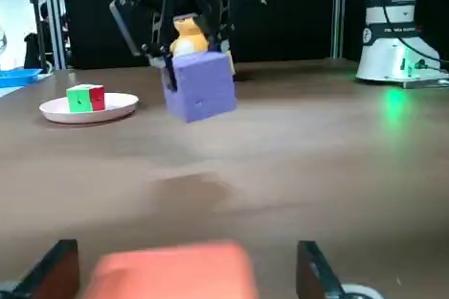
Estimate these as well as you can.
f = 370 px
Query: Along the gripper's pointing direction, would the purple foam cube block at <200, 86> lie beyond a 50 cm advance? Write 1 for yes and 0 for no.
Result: 0
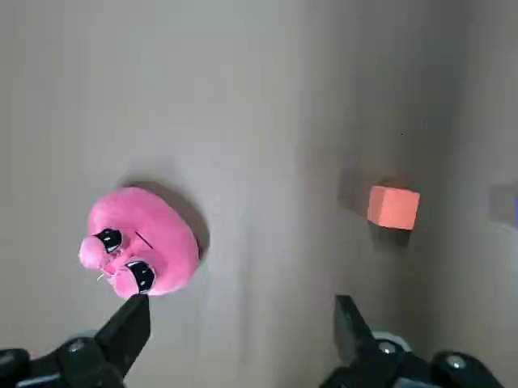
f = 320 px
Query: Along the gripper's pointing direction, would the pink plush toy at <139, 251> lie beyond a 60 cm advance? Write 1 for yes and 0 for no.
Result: 0
